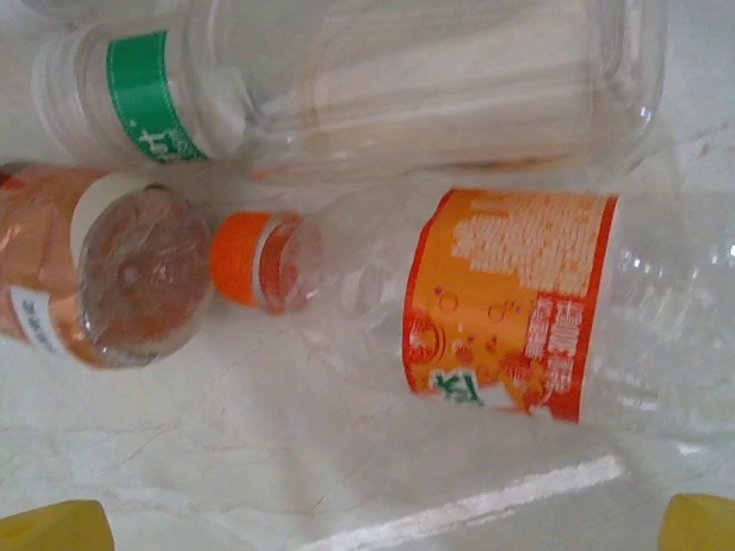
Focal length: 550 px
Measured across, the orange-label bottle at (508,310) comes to 0.040 m.
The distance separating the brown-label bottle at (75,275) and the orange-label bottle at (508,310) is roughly 0.107 m.
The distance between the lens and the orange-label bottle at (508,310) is 0.116 m.
